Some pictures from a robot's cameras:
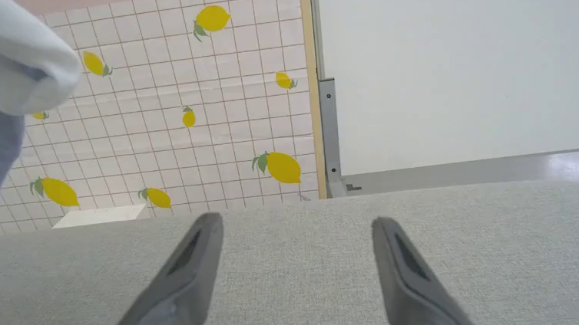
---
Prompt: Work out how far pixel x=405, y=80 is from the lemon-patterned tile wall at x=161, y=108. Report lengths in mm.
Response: 640 mm

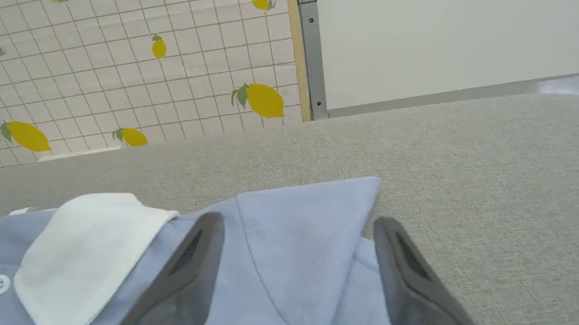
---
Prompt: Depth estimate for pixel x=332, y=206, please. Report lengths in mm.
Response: 227 mm

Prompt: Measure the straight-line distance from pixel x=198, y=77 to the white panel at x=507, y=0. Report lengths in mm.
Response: 796 mm

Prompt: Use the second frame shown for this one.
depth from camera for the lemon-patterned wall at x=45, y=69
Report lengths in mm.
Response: 838 mm

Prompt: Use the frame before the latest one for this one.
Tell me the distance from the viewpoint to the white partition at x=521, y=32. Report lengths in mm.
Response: 1000 mm

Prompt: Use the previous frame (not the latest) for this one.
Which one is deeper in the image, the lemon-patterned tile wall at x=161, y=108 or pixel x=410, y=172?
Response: pixel x=410, y=172

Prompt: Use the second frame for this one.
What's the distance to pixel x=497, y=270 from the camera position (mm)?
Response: 190 mm

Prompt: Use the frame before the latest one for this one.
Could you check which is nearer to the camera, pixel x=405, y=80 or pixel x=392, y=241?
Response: pixel x=392, y=241

